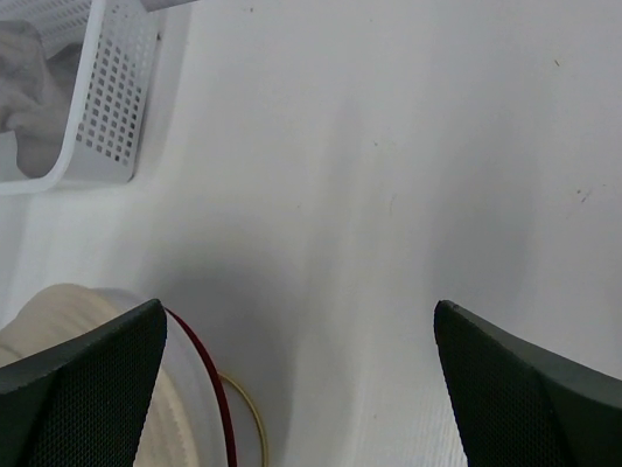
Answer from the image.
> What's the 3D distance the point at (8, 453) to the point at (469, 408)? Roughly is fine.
101mm
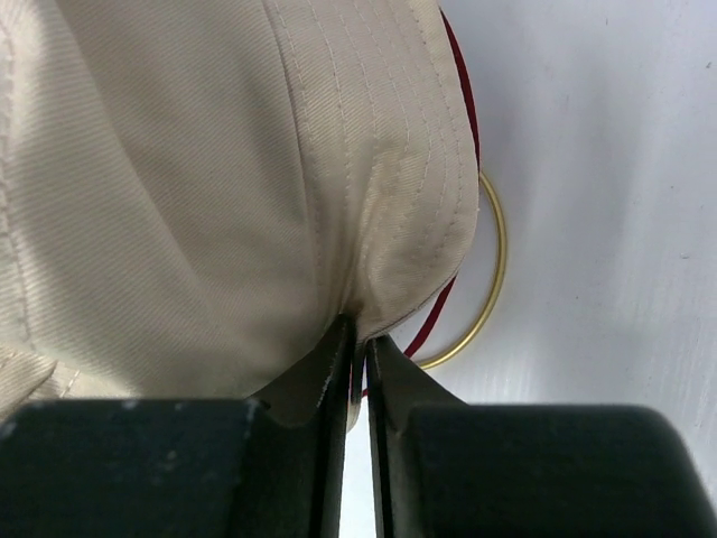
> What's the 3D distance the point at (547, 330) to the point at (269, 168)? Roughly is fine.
146mm
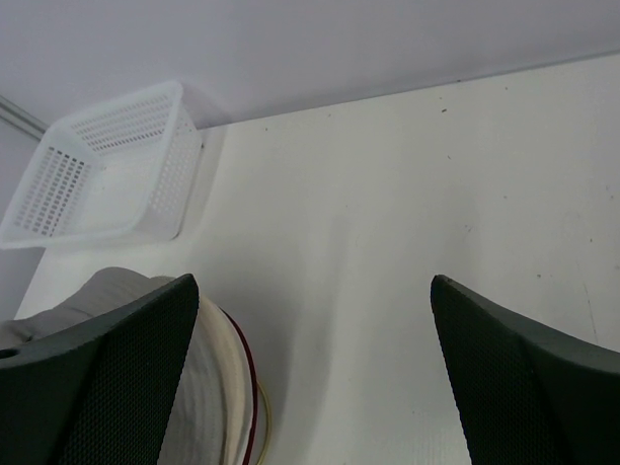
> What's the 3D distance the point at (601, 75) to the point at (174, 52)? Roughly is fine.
539mm
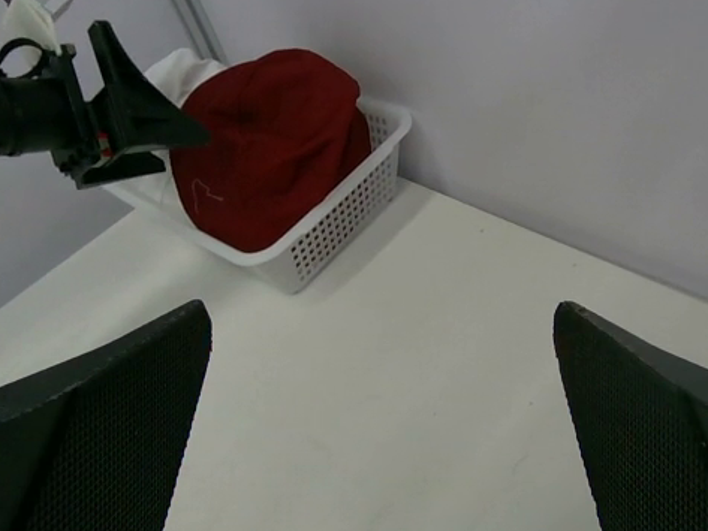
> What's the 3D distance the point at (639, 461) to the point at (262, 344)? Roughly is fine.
549mm
